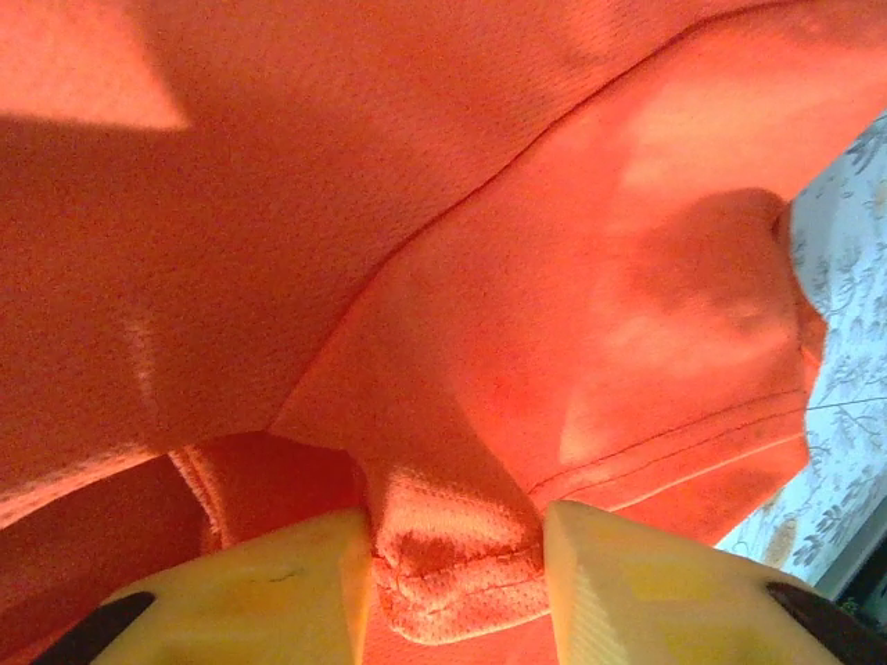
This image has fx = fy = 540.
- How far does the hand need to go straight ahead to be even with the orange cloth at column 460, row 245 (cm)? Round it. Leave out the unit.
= 3
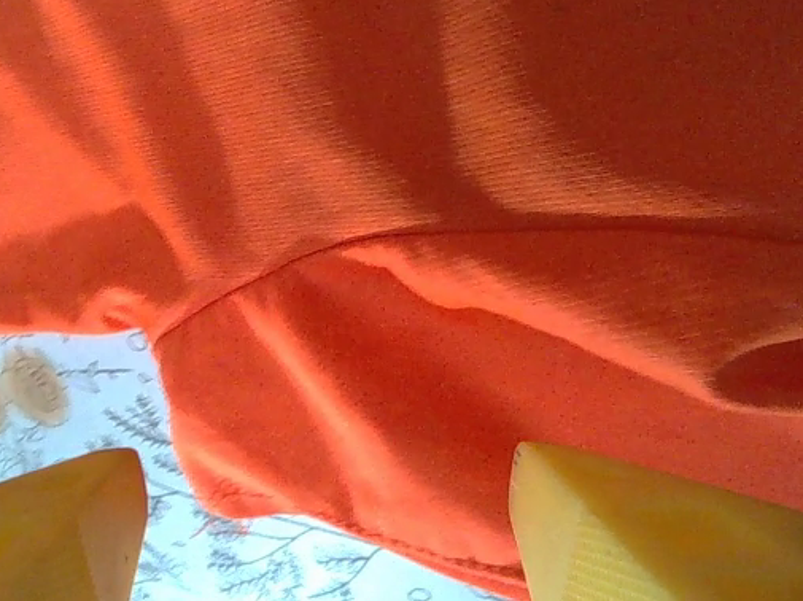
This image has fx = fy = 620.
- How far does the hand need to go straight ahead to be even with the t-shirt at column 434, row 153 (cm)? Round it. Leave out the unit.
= 5
